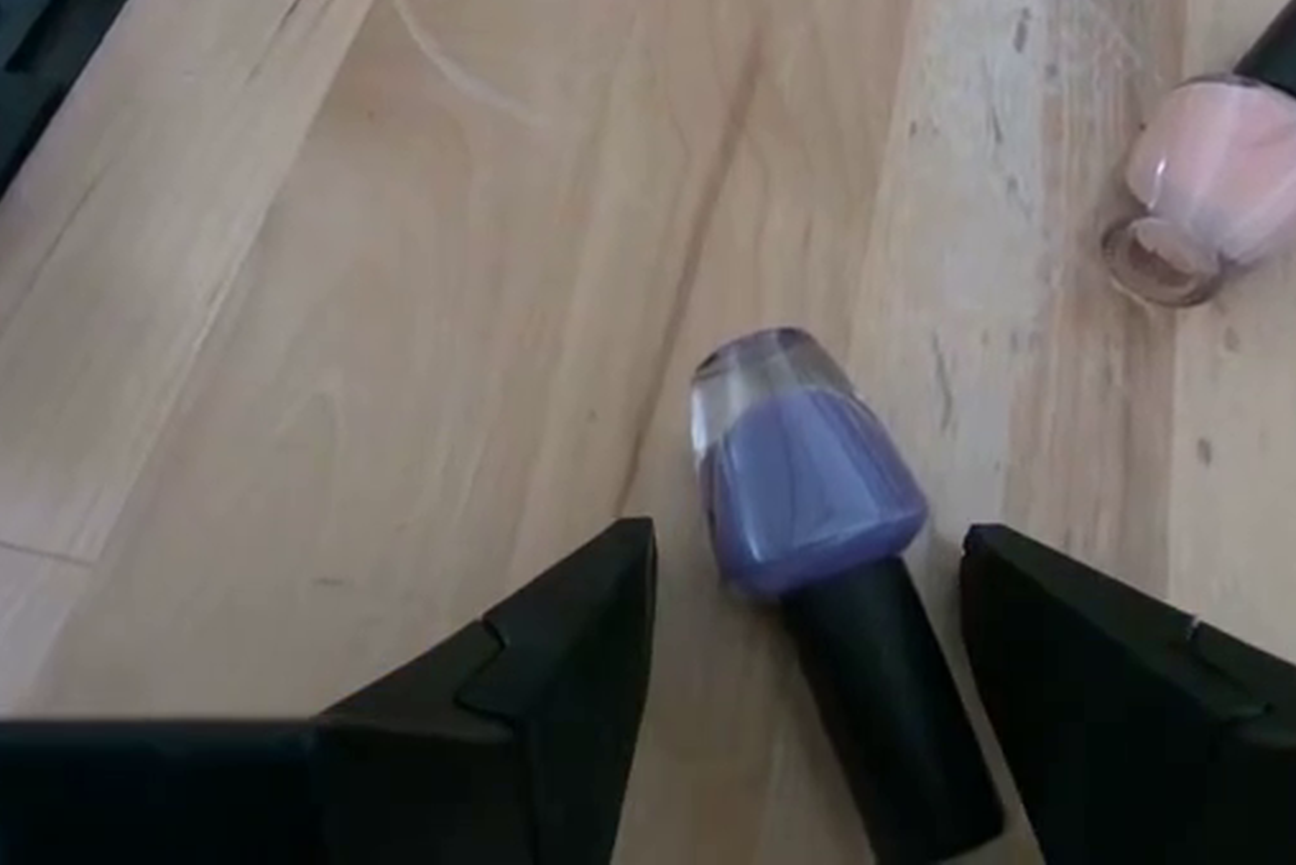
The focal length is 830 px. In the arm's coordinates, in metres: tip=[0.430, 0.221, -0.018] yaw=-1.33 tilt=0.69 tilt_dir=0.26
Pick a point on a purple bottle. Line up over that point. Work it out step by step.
Purple bottle: at (873, 659)
Where the gripper would land: (801, 549)
Error right in the picture ~ 0.008 m
Error up in the picture ~ -0.015 m
Picture right, in the arm's axes = (cos(yaw), sin(yaw)) = (cos(-1.33), sin(-1.33)) = (0.238, -0.971)
Picture up, in the arm's axes = (-sin(yaw), cos(yaw)) = (0.971, 0.238)
Move = error right * picture right + error up * picture up = 0.008 * (0.238, -0.971) + (-0.015) * (0.971, 0.238) = (-0.013, -0.011) m
New position = tip + move = (0.430, 0.221) + (-0.013, -0.011) = (0.417, 0.210) m
Distance to move = sqrt((-0.013)**2 + (-0.011)**2) = 0.017 m
Lined up before the move (within 0.02 m)? 0.017 < 0.02, so yes
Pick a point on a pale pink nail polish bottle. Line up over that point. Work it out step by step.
Pale pink nail polish bottle: at (1236, 162)
Where the gripper would land: (801, 549)
Error right in the picture ~ 0.058 m
Error up in the picture ~ 0.048 m
Picture right, in the arm's axes = (cos(yaw), sin(yaw)) = (cos(-1.33), sin(-1.33)) = (0.238, -0.971)
Picture up, in the arm's axes = (-sin(yaw), cos(yaw)) = (0.971, 0.238)
Move = error right * picture right + error up * picture up = 0.058 * (0.238, -0.971) + 0.048 * (0.971, 0.238) = (0.060, -0.045) m
New position = tip + move = (0.430, 0.221) + (0.060, -0.045) = (0.490, 0.176) m
Distance to move = sqrt(0.060**2 + (-0.045)**2) = 0.075 m
Lined up before the move (within 0.02 m)? 0.075 >= 0.02, so no
